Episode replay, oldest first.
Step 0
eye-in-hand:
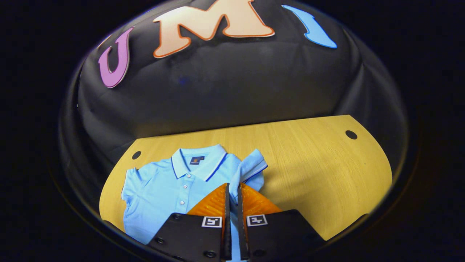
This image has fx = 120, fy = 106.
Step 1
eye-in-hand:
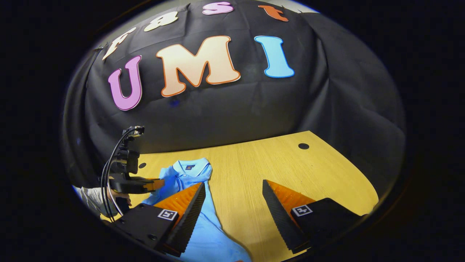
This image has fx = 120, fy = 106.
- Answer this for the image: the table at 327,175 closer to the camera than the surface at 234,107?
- yes
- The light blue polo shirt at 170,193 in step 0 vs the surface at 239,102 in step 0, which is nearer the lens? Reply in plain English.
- Of the light blue polo shirt at 170,193 in step 0 and the surface at 239,102 in step 0, nearest the camera position is the light blue polo shirt at 170,193 in step 0.
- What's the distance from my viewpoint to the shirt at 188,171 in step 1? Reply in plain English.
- The estimated depth of the shirt at 188,171 in step 1 from the camera is 17.1 inches.
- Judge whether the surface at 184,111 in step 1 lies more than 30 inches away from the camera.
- no
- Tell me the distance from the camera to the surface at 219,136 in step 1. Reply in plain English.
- The surface at 219,136 in step 1 is at a depth of 22.2 inches.
